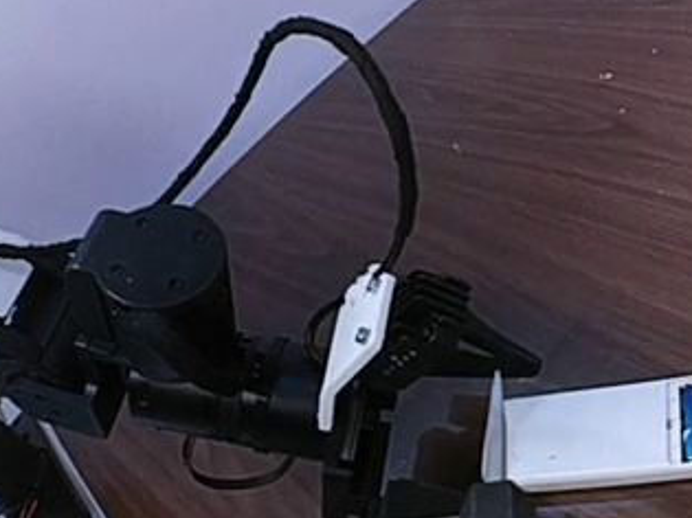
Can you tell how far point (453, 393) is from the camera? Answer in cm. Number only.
44.1
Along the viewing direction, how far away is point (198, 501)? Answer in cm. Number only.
49.2
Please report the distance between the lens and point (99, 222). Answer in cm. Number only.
31.7
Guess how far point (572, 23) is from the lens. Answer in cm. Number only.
67.2
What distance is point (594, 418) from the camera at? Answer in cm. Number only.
35.8
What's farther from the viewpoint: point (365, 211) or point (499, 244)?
point (365, 211)
